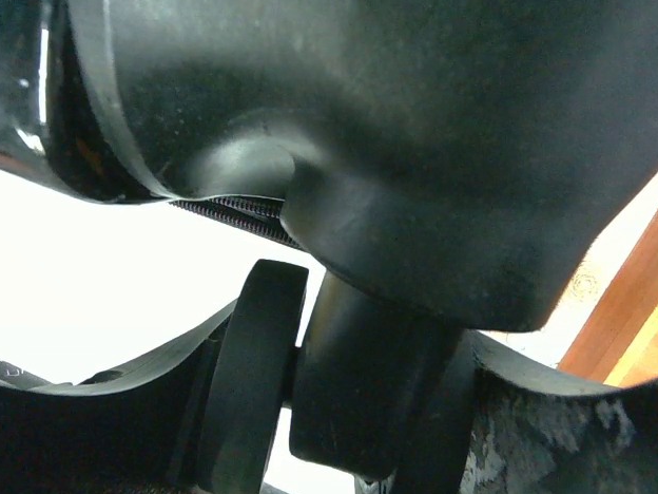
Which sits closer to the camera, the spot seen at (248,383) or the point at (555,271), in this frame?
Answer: point at (555,271)
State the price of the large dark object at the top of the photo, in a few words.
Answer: Can't tell from the photo.
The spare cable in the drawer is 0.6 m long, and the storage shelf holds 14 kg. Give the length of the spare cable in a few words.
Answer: 0.6 m
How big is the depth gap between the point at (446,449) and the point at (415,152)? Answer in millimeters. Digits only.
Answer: 27
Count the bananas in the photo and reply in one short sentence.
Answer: There are zero bananas in the photo.
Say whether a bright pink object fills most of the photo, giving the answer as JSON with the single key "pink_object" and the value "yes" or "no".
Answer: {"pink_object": "no"}
